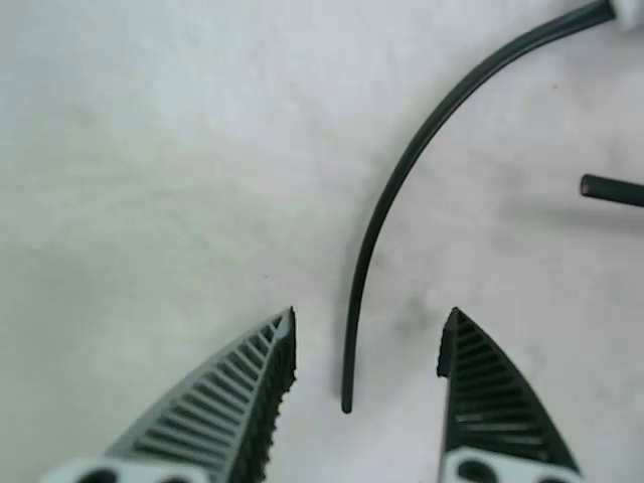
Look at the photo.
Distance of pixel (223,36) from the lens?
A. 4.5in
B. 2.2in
A
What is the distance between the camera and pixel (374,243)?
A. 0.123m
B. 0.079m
A
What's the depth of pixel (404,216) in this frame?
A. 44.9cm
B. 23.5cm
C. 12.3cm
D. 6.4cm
C
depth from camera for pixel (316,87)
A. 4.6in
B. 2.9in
A
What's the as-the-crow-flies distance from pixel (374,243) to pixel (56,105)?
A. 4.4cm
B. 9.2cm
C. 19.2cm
B
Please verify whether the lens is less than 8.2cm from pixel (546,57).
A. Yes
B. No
B
